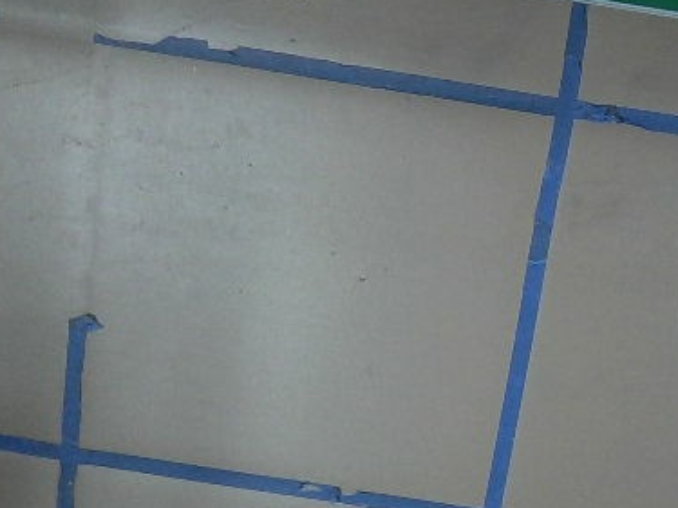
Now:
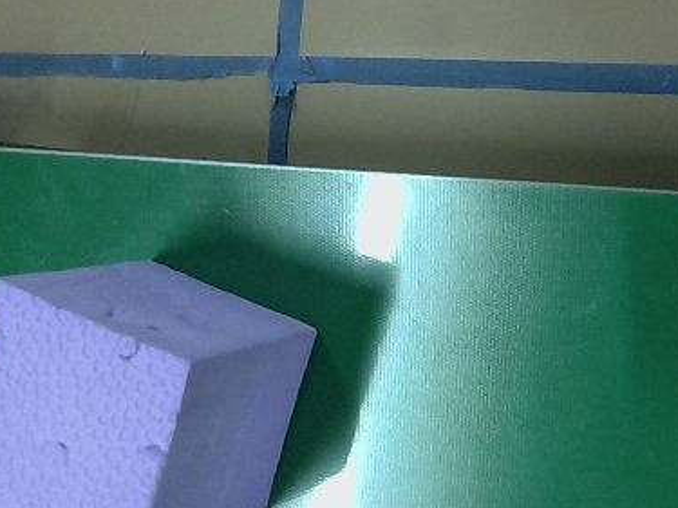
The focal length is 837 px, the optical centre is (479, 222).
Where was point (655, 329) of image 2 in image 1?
out of view
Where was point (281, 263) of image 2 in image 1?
out of view
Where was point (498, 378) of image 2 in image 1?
out of view
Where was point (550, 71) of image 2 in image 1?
out of view
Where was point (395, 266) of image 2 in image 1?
out of view
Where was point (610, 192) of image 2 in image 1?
out of view
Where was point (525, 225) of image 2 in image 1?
out of view
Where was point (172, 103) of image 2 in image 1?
out of view
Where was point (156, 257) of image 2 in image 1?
out of view
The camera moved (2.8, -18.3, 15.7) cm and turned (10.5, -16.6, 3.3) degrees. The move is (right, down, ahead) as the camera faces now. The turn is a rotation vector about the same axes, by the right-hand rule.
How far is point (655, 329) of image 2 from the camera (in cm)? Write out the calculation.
In image 1: out of view, so can't triangulate
Estimated depth ≈ 21.7 cm
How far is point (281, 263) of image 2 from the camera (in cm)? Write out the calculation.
In image 1: out of view, so can't triangulate
Estimated depth ≈ 24.8 cm
